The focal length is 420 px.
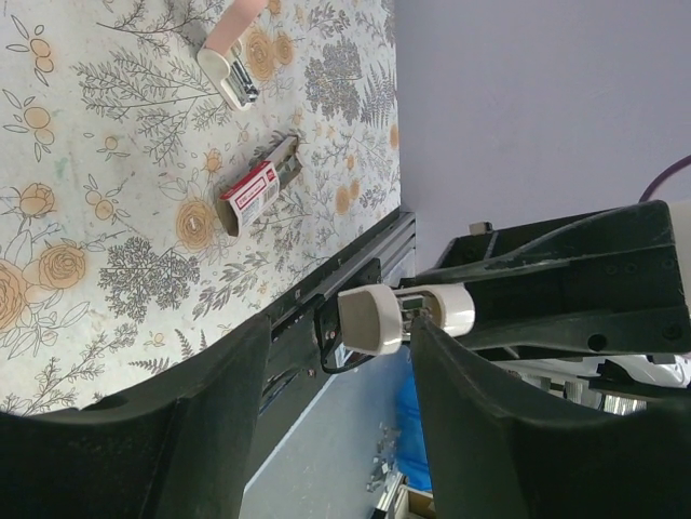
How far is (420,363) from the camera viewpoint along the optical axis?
0.128 m

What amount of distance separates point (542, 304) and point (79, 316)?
0.886 ft

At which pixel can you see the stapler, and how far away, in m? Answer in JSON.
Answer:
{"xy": [229, 76], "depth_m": 0.335}

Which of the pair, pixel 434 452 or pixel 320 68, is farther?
pixel 320 68

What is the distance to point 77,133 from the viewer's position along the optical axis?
243 millimetres

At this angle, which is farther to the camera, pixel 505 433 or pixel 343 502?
pixel 343 502

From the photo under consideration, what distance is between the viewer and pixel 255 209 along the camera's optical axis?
368 mm

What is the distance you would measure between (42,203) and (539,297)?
0.276m

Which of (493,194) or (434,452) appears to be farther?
(493,194)

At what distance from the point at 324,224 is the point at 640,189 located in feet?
1.727

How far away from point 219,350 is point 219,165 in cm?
27.8

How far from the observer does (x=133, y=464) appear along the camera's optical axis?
0.056m

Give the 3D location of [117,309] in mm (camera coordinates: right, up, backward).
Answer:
(-154, -30, -278)

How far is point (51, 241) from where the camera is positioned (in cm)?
23.6

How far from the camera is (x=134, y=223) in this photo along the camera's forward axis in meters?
0.283

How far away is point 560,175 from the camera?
2.328ft

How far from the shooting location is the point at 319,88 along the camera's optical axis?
47.9 centimetres

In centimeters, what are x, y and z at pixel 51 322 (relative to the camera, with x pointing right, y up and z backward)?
(-17.2, -3.3, -24.1)
